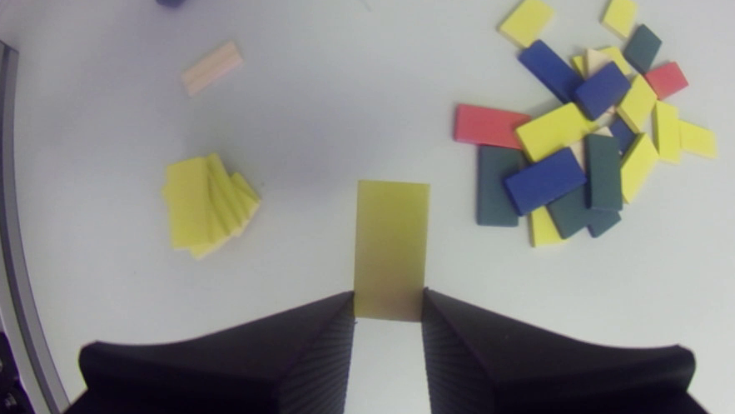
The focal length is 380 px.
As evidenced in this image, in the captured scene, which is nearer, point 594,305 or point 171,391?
point 171,391

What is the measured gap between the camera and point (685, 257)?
0.181m

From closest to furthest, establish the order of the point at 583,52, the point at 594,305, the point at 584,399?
the point at 584,399 < the point at 594,305 < the point at 583,52

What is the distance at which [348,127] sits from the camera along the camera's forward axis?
0.204 metres

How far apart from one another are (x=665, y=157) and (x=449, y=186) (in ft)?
0.482

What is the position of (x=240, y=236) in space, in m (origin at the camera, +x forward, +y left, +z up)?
(0.200, 0.069, -0.016)

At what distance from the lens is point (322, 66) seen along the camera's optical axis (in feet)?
0.691

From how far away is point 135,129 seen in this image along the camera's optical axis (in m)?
0.214

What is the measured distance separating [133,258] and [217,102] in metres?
0.109

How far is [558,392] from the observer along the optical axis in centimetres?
4.5

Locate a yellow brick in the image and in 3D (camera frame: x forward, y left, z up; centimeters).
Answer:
(391, 239), at (12.3, -0.8, -1.0)

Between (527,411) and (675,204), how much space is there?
0.226 metres

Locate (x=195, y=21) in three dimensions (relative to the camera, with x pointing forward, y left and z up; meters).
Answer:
(0.223, 0.122, 0.128)

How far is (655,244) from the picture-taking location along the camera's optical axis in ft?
0.605

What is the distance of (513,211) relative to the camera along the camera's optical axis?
0.188 metres

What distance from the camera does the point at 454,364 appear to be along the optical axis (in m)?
0.076

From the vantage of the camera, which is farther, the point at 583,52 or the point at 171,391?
the point at 583,52

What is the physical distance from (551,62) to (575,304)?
0.142m
